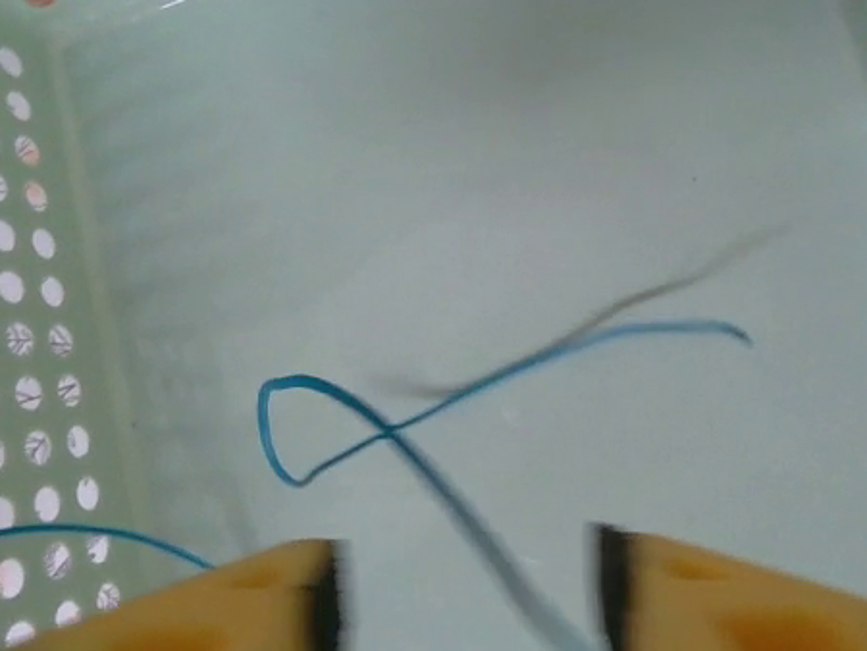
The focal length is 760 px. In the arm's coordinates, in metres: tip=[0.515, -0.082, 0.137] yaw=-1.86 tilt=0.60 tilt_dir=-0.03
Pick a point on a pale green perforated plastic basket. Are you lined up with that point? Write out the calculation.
Pale green perforated plastic basket: at (353, 103)
Where the gripper would land if it went straight down: (540, 473)
Error right in the picture ≈ -0.053 m
Error up in the picture ≈ 0.108 m
Picture right, in the arm's axes = (cos(yaw), sin(yaw)) = (cos(-1.86), sin(-1.86)) = (-0.285, -0.958)
Picture up, in the arm's axes = (-sin(yaw), cos(yaw)) = (0.958, -0.285)
Move = error right × picture right + error up × picture up = -0.053 × (-0.285, -0.958) + 0.108 × (0.958, -0.285) = (0.119, 0.020) m
New position = tip + move = (0.515, -0.082) + (0.119, 0.020) = (0.634, -0.062) m
Distance to move = √(0.119² + 0.020²) = 0.121 m
Lined up (within 0.02 m)? 0.121 ≥ 0.02, so no
